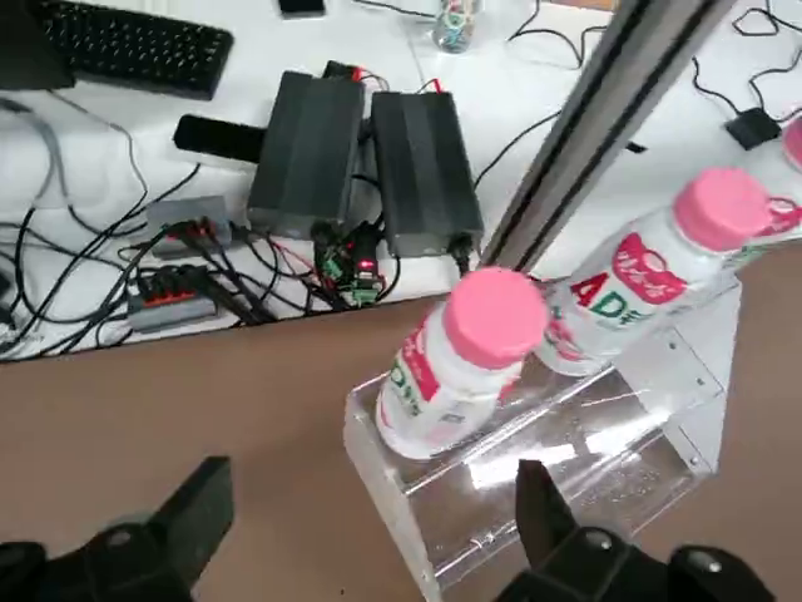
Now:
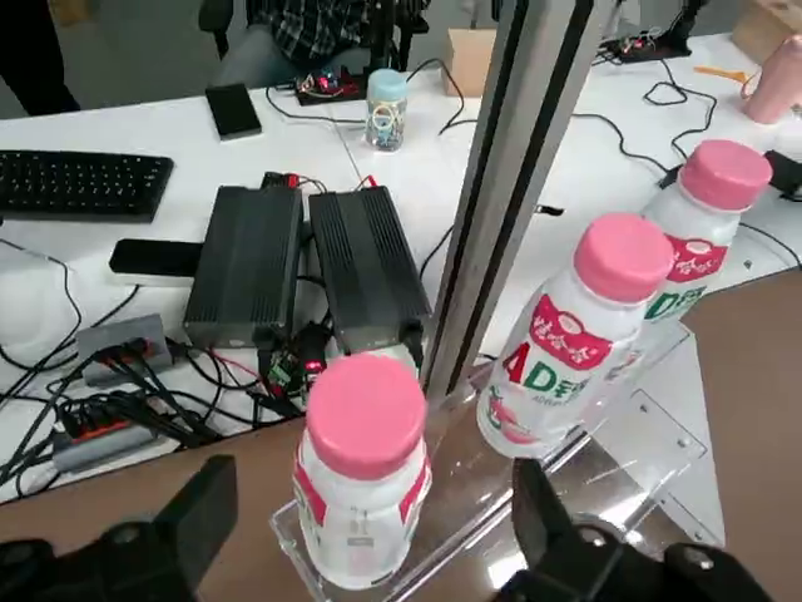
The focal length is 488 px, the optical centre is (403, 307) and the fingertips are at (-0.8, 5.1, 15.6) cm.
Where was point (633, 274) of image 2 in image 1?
[728, 226]
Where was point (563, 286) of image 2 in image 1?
[655, 228]
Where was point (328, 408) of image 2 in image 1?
[469, 308]
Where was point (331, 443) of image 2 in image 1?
[470, 335]
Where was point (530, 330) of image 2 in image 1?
[612, 262]
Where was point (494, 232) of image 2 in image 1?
[580, 166]
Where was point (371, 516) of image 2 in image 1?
[475, 398]
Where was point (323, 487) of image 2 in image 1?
[442, 369]
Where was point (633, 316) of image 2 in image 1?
[713, 263]
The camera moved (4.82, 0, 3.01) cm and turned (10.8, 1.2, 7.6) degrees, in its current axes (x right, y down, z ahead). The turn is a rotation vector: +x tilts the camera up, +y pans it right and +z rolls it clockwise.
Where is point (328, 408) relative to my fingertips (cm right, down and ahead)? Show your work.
Match in image 1: (469, 308)
Lens distortion: small
With the camera's turn undone = (469, 308) rotated by (-10.8, -1.2, -7.6) degrees = (465, 392)
Disparity in x = 465 - 328 = 137 px
Pixels from centre = 465 - 403 = 62 px
Depth = (focal length * move right - pixels from centre * move ahead) / disparity = (488 * 4.82 - 62 * 3.01) / 137 = (2352.16 - 186.62) / 137 = 2165.54 / 137 = 15.8 cm
Right of the camera = (x - centre x) * depth / focal length = (328 - 403) * 15.8 / 488 = -2.4 cm
Down from the camera = (y - centre y) * depth / focal length = (408 - 307) * 15.8 / 488 = 3.3 cm
From the fingertips = (right, down, depth) - fingertips = (-2.4, 3.3, 15.8) - (-0.8, 5.1, 15.6) = (-1.6, -1.8, 0.2) cm
Between the fingers? maybe
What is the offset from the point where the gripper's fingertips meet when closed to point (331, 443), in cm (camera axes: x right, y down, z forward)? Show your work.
Match in image 1: (470, 335)
Lens distortion: small
With the camera's turn undone = (470, 335) rotated by (-10.8, -1.2, -7.6) degrees = (471, 420)
Disparity in x = 471 - 331 = 140 px
Pixels from centre = 471 - 403 = 68 px
Depth = (focal length * move right - pixels from centre * move ahead) / disparity = (488 * 4.82 - 68 * 3.01) / 140 = (2352.16 - 204.68) / 140 = 2147.48 / 140 = 15.3 cm
Right of the camera = (x - centre x) * depth / focal length = (331 - 403) * 15.3 / 488 = -2.3 cm
Down from the camera = (y - centre y) * depth / focal length = (443 - 307) * 15.3 / 488 = 4.3 cm
From the fingertips = (right, down, depth) - fingertips = (-2.3, 4.3, 15.3) - (-0.8, 5.1, 15.6) = (-1.5, -0.8, -0.3) cm
Between the fingers? yes
